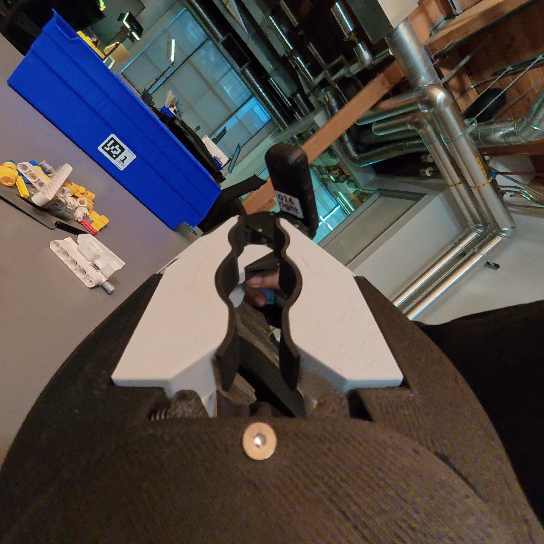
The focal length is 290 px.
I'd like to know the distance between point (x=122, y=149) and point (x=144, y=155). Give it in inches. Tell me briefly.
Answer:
The real-world distance between point (x=122, y=149) and point (x=144, y=155) is approximately 1.2 inches.
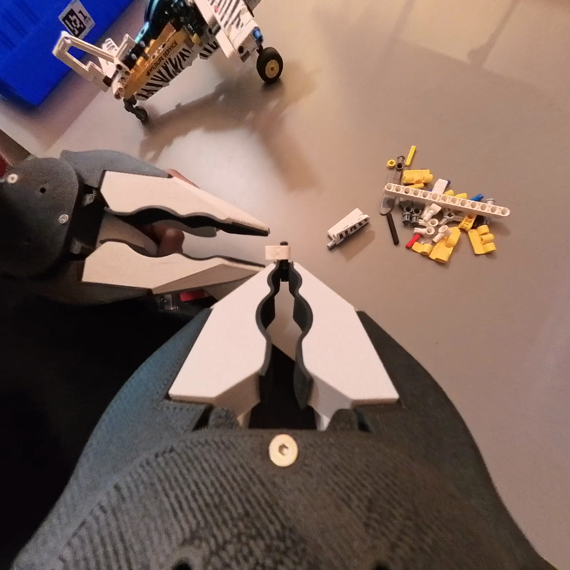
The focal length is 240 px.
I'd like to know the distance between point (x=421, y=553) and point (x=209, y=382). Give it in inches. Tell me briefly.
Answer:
The real-world distance between point (x=421, y=553) and point (x=209, y=382) is approximately 2.1 inches.
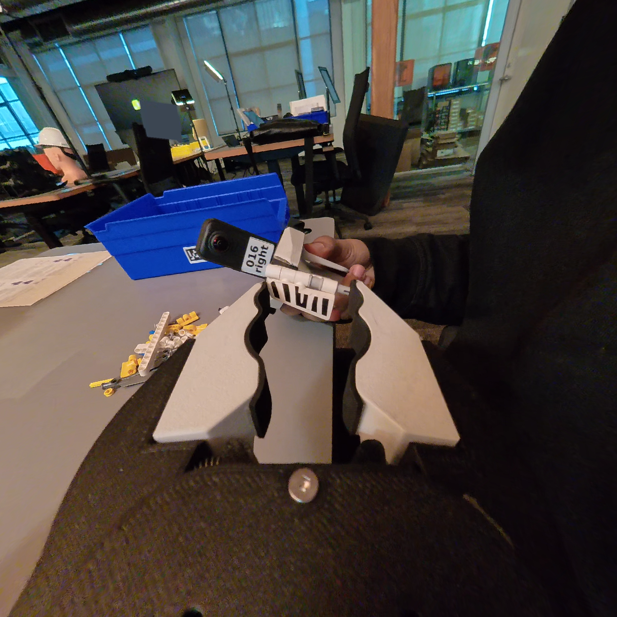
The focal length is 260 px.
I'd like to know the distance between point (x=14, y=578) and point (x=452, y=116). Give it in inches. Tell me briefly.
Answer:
The real-world distance between point (x=14, y=578) and point (x=452, y=116) is approximately 226.1 inches.
